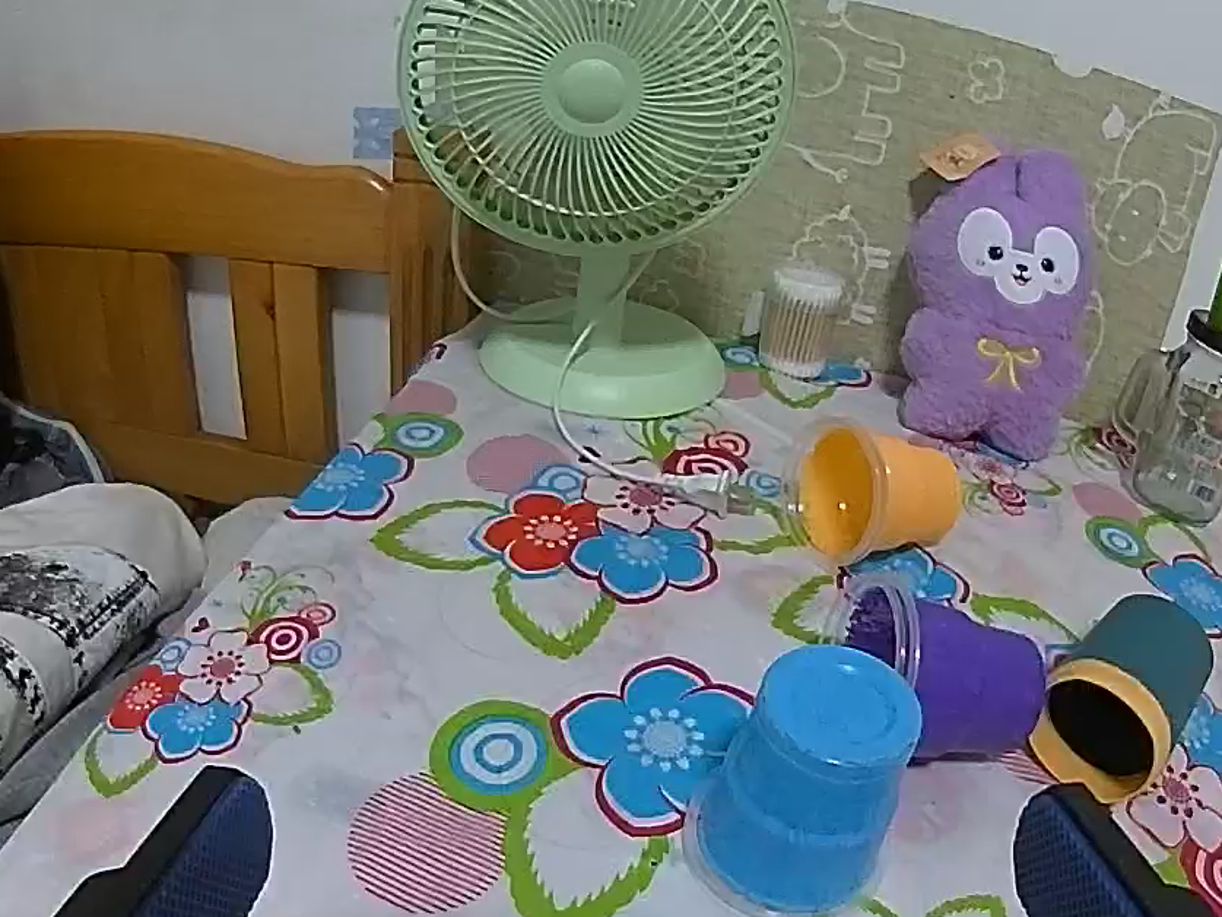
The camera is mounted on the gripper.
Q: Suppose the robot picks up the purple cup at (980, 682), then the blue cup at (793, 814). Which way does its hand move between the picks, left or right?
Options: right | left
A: left
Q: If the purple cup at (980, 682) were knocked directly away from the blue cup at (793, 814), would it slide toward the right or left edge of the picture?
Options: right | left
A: right
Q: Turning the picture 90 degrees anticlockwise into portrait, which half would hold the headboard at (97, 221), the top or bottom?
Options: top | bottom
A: bottom
